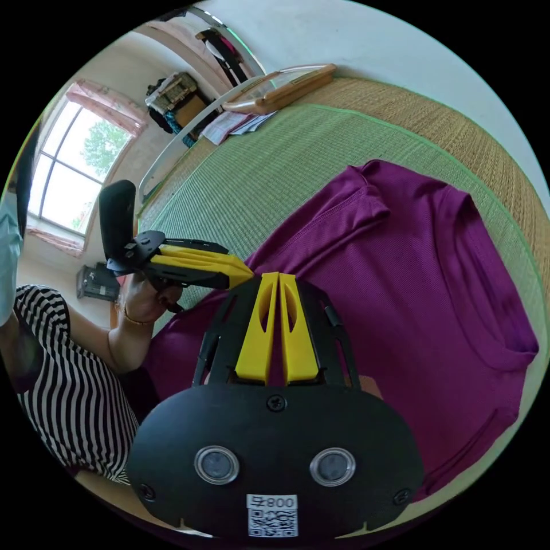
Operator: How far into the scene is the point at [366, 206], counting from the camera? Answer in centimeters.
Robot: 20.2 centimeters from the camera.
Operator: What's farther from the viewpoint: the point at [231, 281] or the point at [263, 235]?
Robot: The point at [263, 235] is more distant.
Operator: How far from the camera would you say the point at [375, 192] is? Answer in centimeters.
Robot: 20.1 centimeters, roughly.
